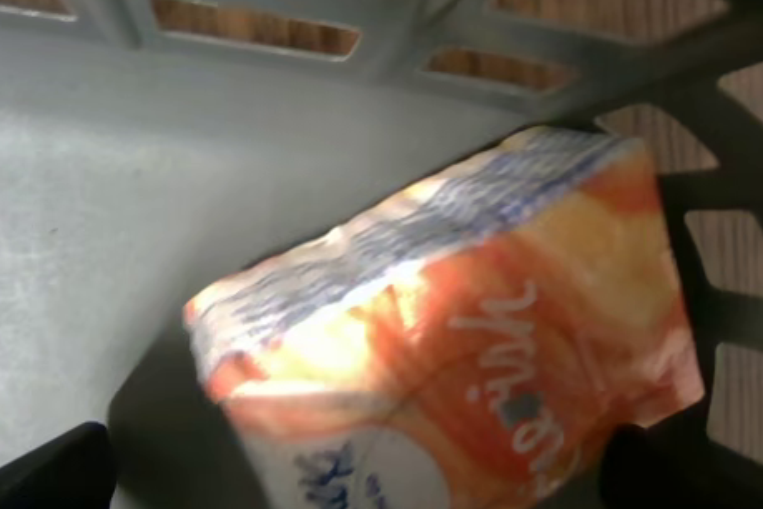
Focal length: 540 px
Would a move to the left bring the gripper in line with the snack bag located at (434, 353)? No
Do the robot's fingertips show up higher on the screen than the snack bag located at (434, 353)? No
